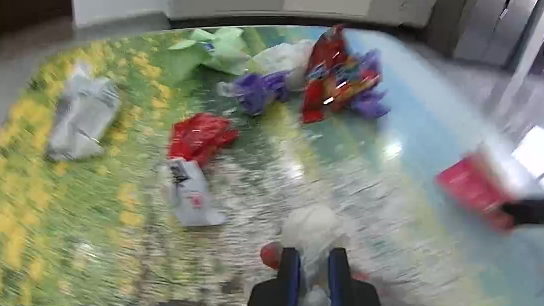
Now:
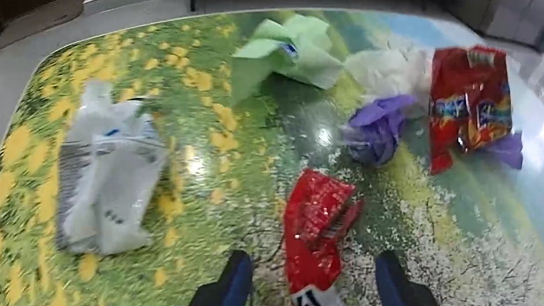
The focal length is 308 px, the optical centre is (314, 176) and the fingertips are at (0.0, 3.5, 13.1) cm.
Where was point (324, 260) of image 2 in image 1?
[197, 156]
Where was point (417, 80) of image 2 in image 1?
[302, 62]
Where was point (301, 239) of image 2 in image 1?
[183, 145]
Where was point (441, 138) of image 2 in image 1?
[309, 95]
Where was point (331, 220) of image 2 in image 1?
[209, 137]
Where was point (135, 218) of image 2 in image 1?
[95, 138]
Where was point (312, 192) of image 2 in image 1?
[200, 120]
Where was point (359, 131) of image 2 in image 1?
[237, 86]
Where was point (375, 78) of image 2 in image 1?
[268, 63]
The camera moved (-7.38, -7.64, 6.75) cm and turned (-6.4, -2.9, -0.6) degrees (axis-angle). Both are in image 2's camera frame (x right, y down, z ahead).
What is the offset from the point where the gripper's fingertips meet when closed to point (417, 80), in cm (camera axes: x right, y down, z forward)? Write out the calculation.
In image 1: (302, 62)
Lens distortion: too large to triangulate
Depth by eye ~ 21.0 cm
Right of the camera ~ 7.6 cm
Down from the camera ~ -7.0 cm
Offset = (right, down, depth) - fingertips = (7.6, -7.0, 21.0) - (0.0, 3.5, 13.1) = (7.6, -10.5, 7.9) cm
Between the fingers? no
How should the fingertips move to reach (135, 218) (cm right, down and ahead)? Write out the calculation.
In image 1: (95, 138)
Lens distortion: too large to triangulate
Depth by eye ~ 13.3 cm
Right of the camera ~ -8.9 cm
Down from the camera ~ 2.1 cm
Offset = (right, down, depth) - fingertips = (-8.9, 2.1, 13.3) - (0.0, 3.5, 13.1) = (-8.9, -1.4, 0.2) cm
Between the fingers? no
